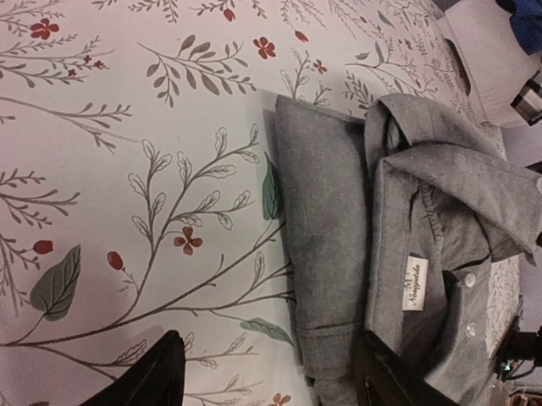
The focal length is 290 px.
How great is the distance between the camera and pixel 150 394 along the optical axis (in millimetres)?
62

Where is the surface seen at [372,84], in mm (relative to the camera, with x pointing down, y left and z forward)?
(-98, -88, 222)

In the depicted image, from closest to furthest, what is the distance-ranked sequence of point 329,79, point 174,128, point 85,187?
point 85,187 → point 174,128 → point 329,79

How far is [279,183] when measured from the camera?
153 millimetres

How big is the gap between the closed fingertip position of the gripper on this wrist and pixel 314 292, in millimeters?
46

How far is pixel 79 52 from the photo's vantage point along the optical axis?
10.3 cm

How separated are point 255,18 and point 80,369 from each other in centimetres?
21.4

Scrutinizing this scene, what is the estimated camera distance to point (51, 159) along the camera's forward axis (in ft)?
0.309

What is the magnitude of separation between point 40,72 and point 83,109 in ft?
0.100

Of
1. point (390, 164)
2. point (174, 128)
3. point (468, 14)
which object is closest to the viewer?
point (174, 128)

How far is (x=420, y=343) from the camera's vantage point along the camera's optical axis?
149 millimetres

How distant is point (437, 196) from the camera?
0.183 metres

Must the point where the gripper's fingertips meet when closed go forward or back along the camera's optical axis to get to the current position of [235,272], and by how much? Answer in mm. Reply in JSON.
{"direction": "forward", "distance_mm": 38}

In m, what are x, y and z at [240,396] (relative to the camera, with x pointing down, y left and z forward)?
(0.099, 0.014, 0.121)

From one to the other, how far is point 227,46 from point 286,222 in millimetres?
104

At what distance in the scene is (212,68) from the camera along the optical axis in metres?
0.141

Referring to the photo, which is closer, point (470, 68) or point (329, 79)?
point (329, 79)

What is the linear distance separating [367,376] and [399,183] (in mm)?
112

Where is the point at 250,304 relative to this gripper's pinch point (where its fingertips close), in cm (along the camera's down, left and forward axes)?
(-0.1, 0.9, 4.0)

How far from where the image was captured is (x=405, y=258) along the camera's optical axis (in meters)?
0.151

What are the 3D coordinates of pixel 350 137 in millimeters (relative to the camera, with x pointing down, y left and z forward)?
(-35, -46, 157)

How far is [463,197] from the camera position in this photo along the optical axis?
0.501 feet

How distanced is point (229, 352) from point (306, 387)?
5.9 centimetres

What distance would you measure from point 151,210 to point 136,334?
5.4 centimetres

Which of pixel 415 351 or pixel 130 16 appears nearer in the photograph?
pixel 130 16

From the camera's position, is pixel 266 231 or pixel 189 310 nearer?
pixel 189 310

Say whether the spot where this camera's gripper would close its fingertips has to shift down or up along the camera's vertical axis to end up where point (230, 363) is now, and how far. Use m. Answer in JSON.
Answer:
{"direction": "down", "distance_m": 0.027}
